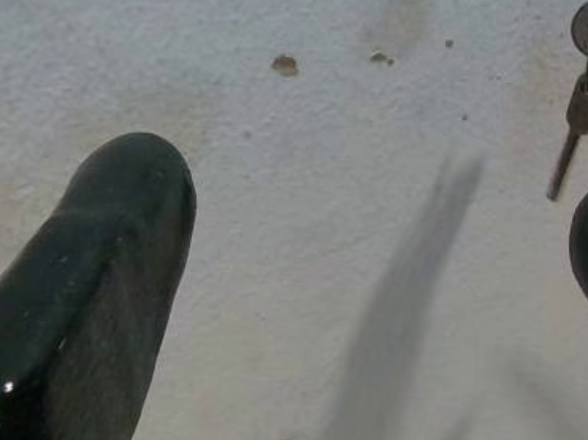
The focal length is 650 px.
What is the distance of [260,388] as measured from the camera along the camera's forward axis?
11.20 inches

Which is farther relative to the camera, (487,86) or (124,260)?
(487,86)

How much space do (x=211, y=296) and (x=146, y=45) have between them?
0.326 ft

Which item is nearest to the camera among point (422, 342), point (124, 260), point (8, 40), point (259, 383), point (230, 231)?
point (124, 260)

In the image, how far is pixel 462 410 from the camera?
0.367 metres

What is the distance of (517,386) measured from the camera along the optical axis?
0.379 meters

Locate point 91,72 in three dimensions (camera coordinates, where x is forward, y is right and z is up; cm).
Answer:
(18.0, -5.6, 4.1)

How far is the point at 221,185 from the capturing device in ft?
0.717

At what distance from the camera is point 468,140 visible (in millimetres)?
256

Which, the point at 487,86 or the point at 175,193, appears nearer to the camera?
the point at 175,193

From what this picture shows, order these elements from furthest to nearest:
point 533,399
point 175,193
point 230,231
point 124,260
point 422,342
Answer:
1. point 533,399
2. point 422,342
3. point 230,231
4. point 175,193
5. point 124,260

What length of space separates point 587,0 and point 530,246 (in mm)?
123

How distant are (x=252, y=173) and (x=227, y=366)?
8.8cm

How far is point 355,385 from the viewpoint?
0.313 meters

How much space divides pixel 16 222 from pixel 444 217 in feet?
0.545

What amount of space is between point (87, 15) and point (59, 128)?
3.4 cm

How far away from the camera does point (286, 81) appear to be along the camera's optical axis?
0.207 m

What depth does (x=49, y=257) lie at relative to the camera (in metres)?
0.071

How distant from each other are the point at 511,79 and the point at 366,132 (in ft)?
0.217

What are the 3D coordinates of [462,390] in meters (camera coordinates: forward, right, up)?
(0.356, 0.092, -0.093)

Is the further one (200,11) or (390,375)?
(390,375)

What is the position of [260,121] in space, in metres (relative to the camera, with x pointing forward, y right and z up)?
(0.211, -0.011, 0.033)

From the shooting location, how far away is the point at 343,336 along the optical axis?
0.951ft
